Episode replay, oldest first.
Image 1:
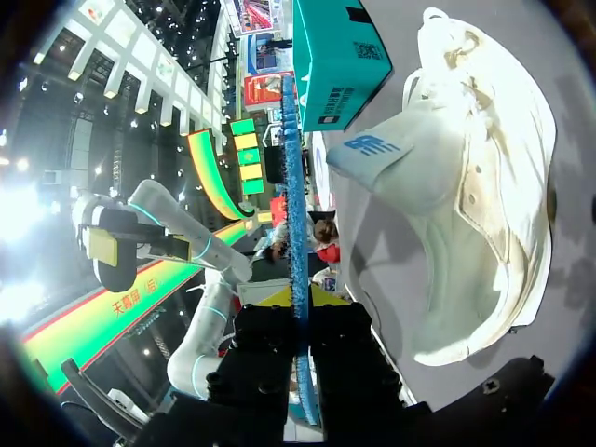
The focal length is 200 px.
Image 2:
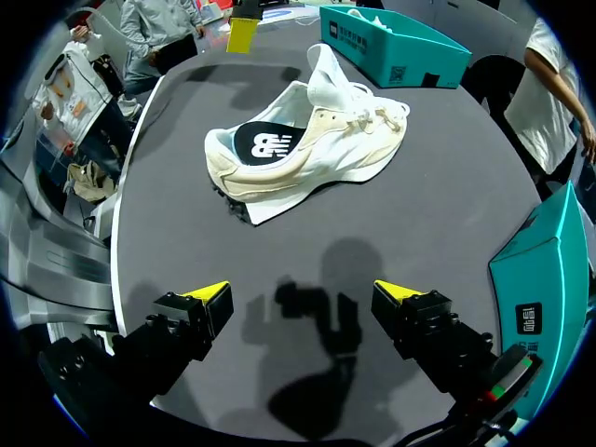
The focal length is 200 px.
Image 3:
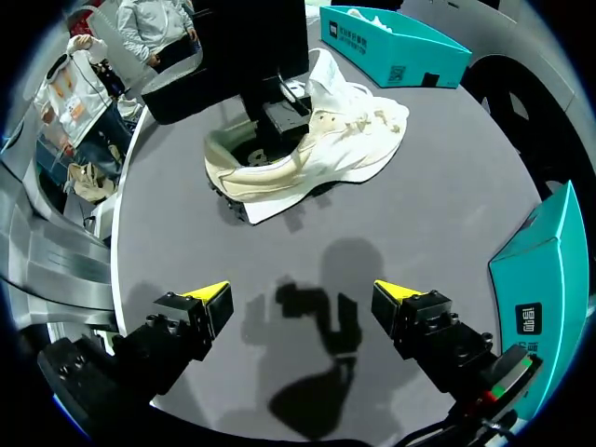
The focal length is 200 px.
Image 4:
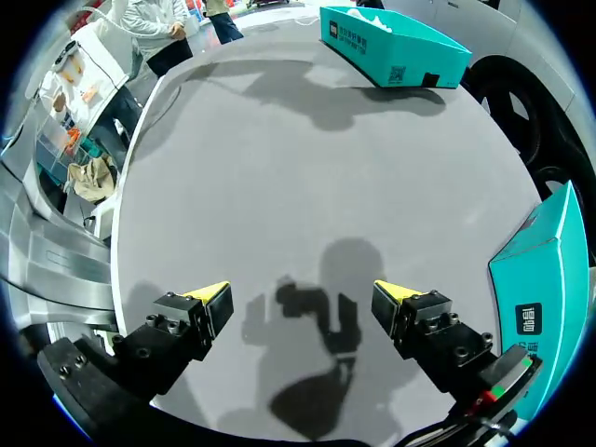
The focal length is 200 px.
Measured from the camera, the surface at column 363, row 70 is 0.364 m away.
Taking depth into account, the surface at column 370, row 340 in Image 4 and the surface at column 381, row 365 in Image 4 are 0.040 m apart.
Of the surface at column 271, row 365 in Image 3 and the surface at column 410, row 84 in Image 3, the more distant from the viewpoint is the surface at column 410, row 84 in Image 3.
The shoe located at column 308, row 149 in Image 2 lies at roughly 0.176 m from the camera.
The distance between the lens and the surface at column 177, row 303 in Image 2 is 0.061 m.
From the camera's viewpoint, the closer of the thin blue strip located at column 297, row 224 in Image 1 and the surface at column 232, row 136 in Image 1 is the thin blue strip located at column 297, row 224 in Image 1.
